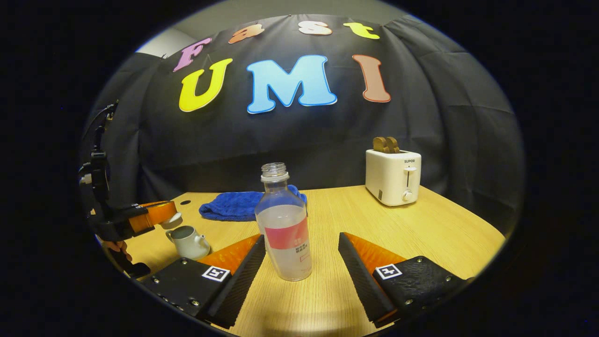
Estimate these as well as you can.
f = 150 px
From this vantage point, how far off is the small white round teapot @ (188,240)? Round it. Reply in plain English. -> Looks like 7 inches.
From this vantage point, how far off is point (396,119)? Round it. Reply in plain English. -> Looks like 19 inches.
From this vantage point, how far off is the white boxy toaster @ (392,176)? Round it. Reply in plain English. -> Looks like 12 inches.
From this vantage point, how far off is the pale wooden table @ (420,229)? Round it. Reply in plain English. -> Looks like 8 inches.
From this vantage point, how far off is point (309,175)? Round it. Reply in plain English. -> Looks like 22 inches.
